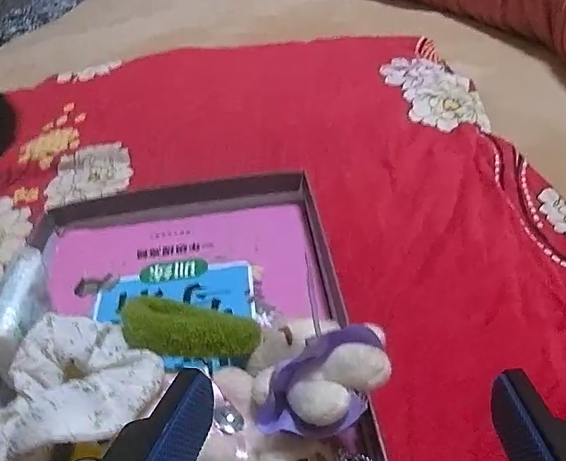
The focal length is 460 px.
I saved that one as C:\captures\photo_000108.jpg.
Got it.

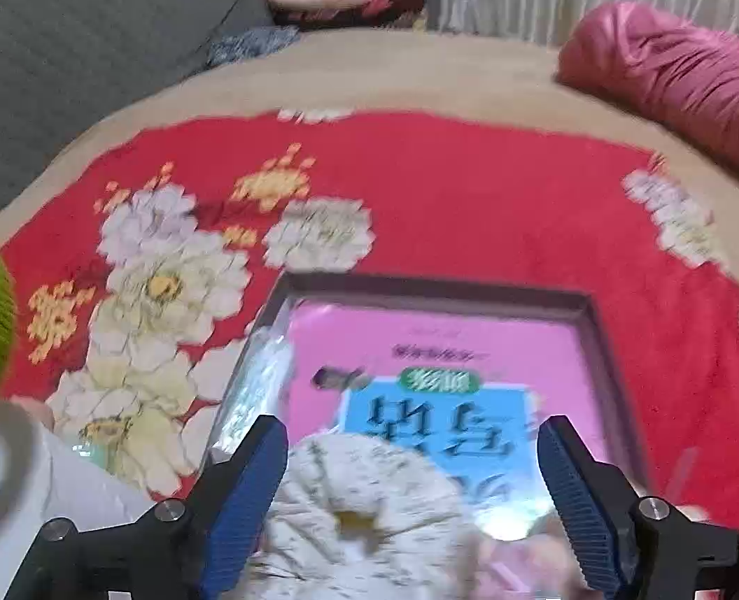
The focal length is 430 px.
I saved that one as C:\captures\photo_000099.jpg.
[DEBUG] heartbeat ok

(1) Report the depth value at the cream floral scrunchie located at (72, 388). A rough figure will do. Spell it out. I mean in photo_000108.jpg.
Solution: one hundred eighty-two millimetres
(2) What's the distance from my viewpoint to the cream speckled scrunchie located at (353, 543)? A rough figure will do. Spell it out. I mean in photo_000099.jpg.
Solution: one hundred forty-four millimetres
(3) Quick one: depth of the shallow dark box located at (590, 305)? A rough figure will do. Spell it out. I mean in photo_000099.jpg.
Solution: two hundred seventy-three millimetres
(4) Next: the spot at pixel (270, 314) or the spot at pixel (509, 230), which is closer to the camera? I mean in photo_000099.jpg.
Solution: the spot at pixel (270, 314)
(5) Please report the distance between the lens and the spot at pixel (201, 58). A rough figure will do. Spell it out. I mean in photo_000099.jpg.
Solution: one thousand one hundred forty-six millimetres
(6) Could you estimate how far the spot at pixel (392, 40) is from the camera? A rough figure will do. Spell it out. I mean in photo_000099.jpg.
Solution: one thousand two hundred fifty-six millimetres
